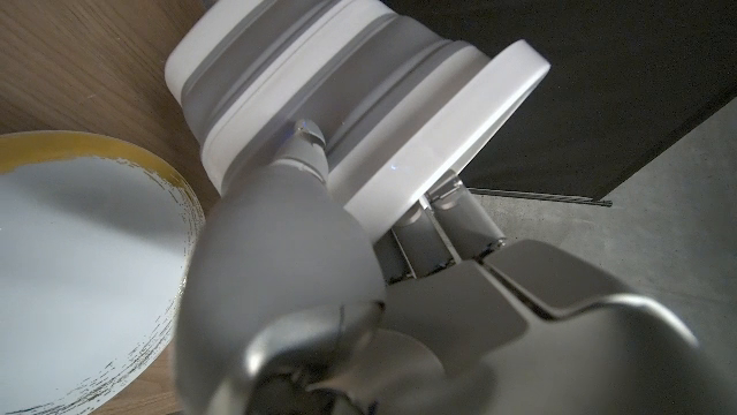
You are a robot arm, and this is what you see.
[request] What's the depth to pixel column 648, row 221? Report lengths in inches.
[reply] 38.1
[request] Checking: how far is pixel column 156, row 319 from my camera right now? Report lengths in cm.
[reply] 32.3
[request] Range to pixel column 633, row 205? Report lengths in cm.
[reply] 100.1
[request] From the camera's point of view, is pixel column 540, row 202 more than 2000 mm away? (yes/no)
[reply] No
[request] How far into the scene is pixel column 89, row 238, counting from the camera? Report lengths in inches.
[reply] 9.9
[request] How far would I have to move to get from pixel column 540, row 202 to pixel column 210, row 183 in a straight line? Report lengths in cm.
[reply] 120.1
